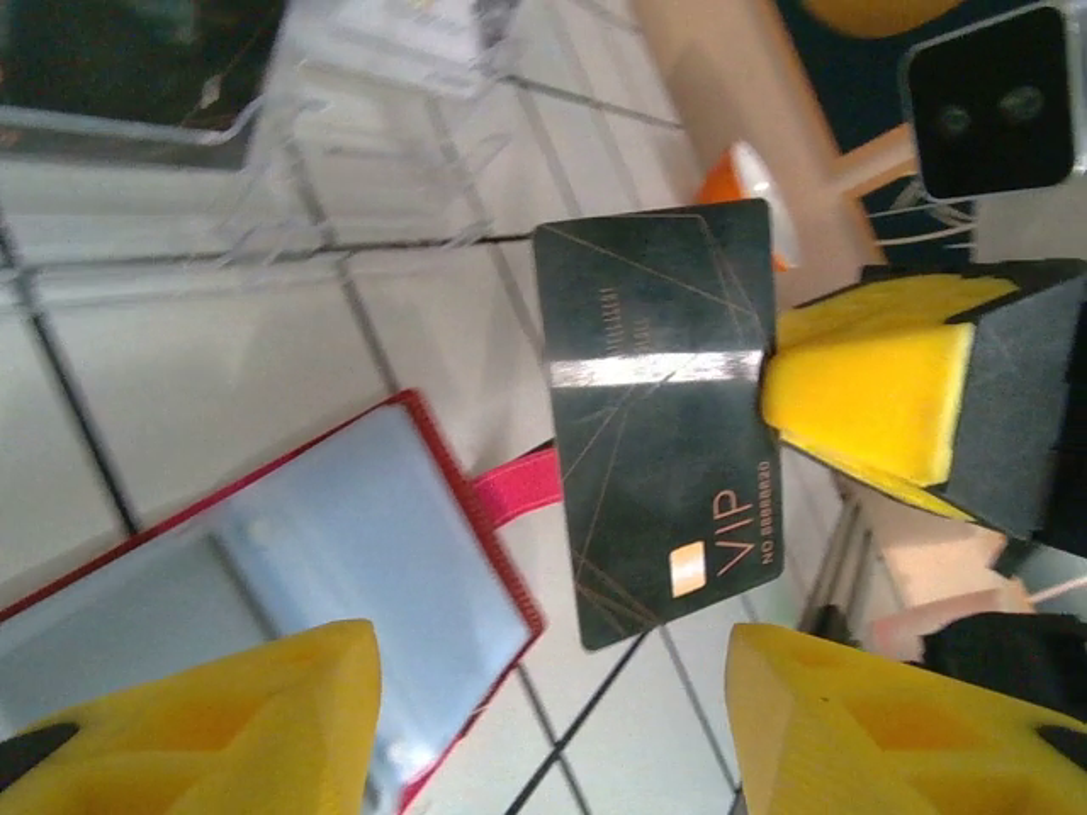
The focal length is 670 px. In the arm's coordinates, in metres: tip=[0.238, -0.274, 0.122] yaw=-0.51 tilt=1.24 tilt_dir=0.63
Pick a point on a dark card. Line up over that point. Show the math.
Dark card: at (654, 297)
Where the gripper would land: (177, 726)
Offset right in the image ~ 0.011 m
Offset up in the image ~ 0.065 m
Image right, in the arm's axes = (cos(yaw), sin(yaw)) = (cos(-0.51), sin(-0.51)) = (0.873, -0.488)
Image up, in the arm's axes = (-sin(yaw), cos(yaw)) = (0.488, 0.873)
Move = offset right * image right + offset up * image up = 0.011 * (0.873, -0.488) + 0.065 * (0.488, 0.873) = (0.041, 0.051) m
Goal = tip + move = (0.238, -0.274) + (0.041, 0.051) = (0.279, -0.223) m
Length of the move = sqrt(0.041**2 + 0.051**2) = 0.065 m
Lined up to begin with (within 0.02 m)? 0.065 >= 0.02, so no
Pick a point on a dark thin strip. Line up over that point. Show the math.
Dark thin strip: at (561, 746)
Where the gripper would land: (177, 726)
Offset right in the image ~ 0.139 m
Offset up in the image ~ 0.007 m, after correcting for the viewing angle (in raw pixels, the point is below the landing spot)
Image right, in the arm's axes = (cos(yaw), sin(yaw)) = (cos(-0.51), sin(-0.51)) = (0.873, -0.488)
Image up, in the arm's axes = (-sin(yaw), cos(yaw)) = (0.488, 0.873)
Move = offset right * image right + offset up * image up = 0.139 * (0.873, -0.488) + 0.007 * (0.488, 0.873) = (0.125, -0.062) m
Goal = tip + move = (0.238, -0.274) + (0.125, -0.062) = (0.363, -0.336) m
Length of the move = sqrt(0.125**2 + (-0.062)**2) = 0.140 m
Lined up to begin with (within 0.02 m)? 0.140 >= 0.02, so no
